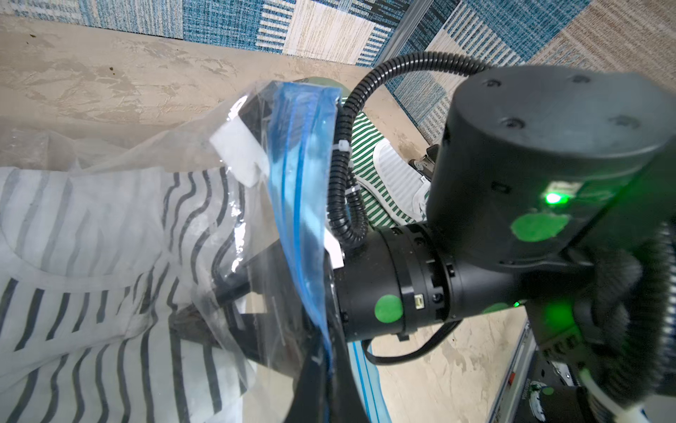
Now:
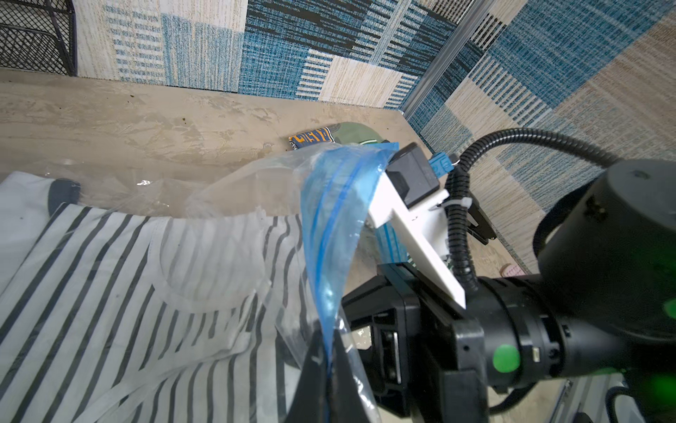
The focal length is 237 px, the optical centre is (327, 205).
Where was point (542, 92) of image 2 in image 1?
[517, 43]
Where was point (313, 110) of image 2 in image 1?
[277, 64]
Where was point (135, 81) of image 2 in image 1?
[37, 17]
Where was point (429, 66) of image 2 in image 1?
[402, 16]
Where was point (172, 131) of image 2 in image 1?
[96, 83]
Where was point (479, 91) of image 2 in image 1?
[454, 44]
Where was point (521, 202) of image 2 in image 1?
hidden
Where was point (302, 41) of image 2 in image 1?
out of view
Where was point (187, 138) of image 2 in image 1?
[117, 93]
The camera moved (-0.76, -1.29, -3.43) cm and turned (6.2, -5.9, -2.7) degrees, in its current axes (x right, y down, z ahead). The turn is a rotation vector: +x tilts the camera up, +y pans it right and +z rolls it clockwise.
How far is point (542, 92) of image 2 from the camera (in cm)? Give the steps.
Same point in image 1: (517, 43)
Lens distortion: small, but non-square pixels can throw off triangulation
Depth: about 52.9 cm
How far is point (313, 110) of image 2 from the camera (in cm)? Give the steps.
Same point in image 1: (277, 64)
Lens distortion: small, but non-square pixels can throw off triangulation
Depth: about 57.2 cm
